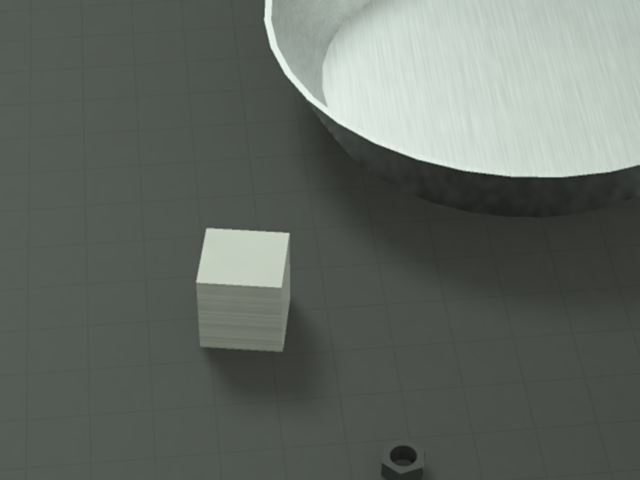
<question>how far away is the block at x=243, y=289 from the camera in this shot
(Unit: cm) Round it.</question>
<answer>79 centimeters</answer>
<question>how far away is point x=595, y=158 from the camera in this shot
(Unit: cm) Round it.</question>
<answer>89 centimeters</answer>
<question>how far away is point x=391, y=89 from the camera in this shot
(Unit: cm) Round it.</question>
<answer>93 centimeters</answer>
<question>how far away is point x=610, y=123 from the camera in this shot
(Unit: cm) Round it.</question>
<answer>91 centimeters</answer>
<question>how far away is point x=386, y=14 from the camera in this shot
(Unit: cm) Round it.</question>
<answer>98 centimeters</answer>
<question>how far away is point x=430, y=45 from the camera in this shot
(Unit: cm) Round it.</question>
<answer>96 centimeters</answer>
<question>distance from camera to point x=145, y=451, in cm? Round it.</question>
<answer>77 centimeters</answer>
